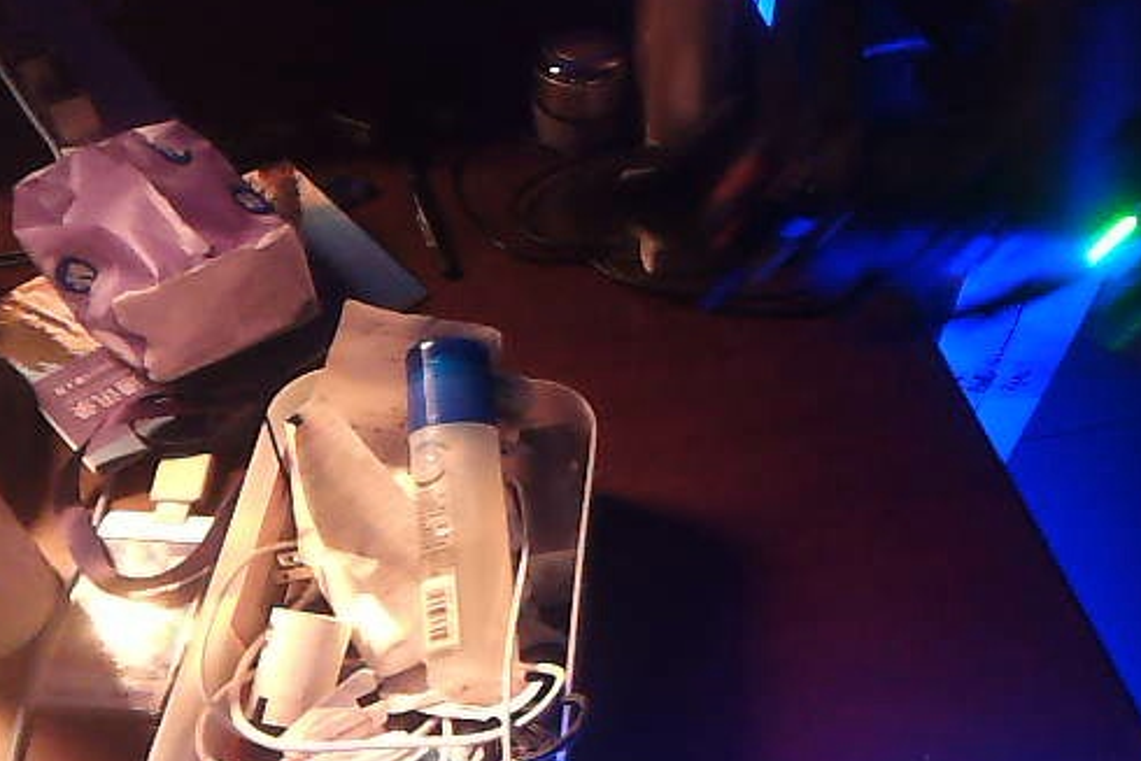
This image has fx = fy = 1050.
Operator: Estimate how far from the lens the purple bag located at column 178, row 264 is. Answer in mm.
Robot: 533 millimetres
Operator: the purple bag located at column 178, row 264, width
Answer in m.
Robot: 0.116 metres
